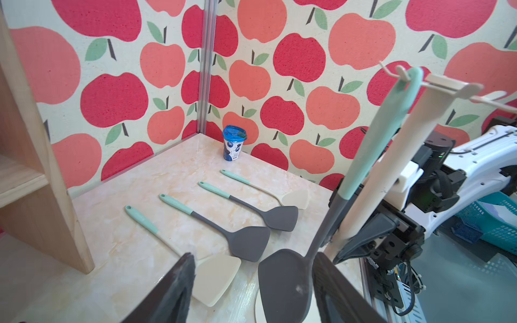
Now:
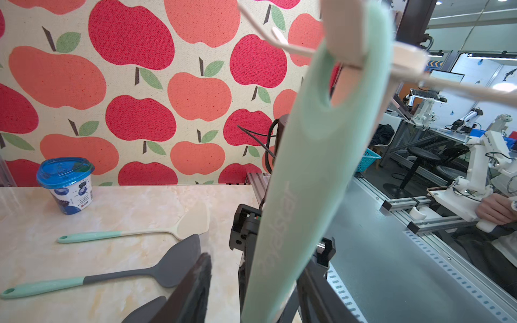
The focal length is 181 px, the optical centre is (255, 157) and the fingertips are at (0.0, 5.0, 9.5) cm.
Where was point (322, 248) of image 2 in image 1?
[405, 227]
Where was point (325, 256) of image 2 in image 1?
[406, 235]
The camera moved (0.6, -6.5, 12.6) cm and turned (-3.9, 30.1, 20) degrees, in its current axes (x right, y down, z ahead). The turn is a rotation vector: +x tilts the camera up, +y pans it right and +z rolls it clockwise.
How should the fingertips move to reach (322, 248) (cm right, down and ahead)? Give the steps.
Same point in image 1: (405, 227)
Lens distortion: small
With the camera's turn undone = (405, 227) rotated by (3.9, -30.1, -20) degrees = (294, 171)
Shift in y = 171 - 248 = -77 px
Pixels from centre = 171 - 157 = 14 px
Depth = (focal length * move down - pixels from centre * move ahead) / shift = (181 * (-6.5) - 14 * 12.6) / (-77) = (-1176.5 - 176.4) / (-77) = -1352.9 / (-77) = 17.6 cm
Right of the camera: about 6.6 cm
Down from the camera: about 8.3 cm
Offset = (right, down, depth) - fingertips = (6.6, 8.3, 17.6) - (0.0, 5.0, 9.5) = (6.6, 3.3, 8.1) cm
Between the fingers? no
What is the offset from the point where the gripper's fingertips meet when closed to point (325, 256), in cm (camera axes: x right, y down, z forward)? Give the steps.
Same point in image 1: (406, 235)
Lens distortion: small
With the camera's turn undone = (406, 235) rotated by (3.9, -30.1, -20) degrees = (296, 176)
Shift in y = 176 - 256 = -80 px
Pixels from centre = 176 - 157 = 19 px
Depth = (focal length * move down - pixels from centre * move ahead) / shift = (181 * (-6.5) - 19 * 12.6) / (-80) = (-1176.5 - 239.4) / (-80) = -1415.9 / (-80) = 17.7 cm
Right of the camera: about 6.9 cm
Down from the camera: about 9.0 cm
Offset = (right, down, depth) - fingertips = (6.9, 9.0, 17.7) - (0.0, 5.0, 9.5) = (6.9, 4.0, 8.2) cm
Between the fingers? no
